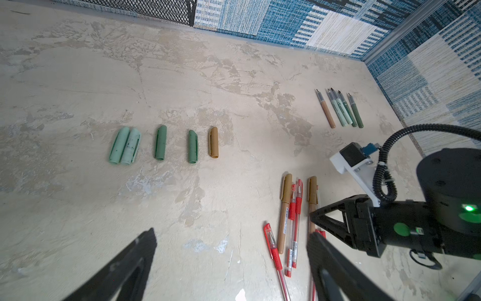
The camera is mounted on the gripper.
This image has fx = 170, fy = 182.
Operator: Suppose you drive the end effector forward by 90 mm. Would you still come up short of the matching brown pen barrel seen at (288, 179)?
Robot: yes
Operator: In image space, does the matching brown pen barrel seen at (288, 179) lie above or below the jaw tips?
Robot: above
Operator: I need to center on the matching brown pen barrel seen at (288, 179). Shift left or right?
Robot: right
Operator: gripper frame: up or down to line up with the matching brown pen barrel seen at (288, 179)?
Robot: down
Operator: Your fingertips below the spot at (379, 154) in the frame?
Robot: yes
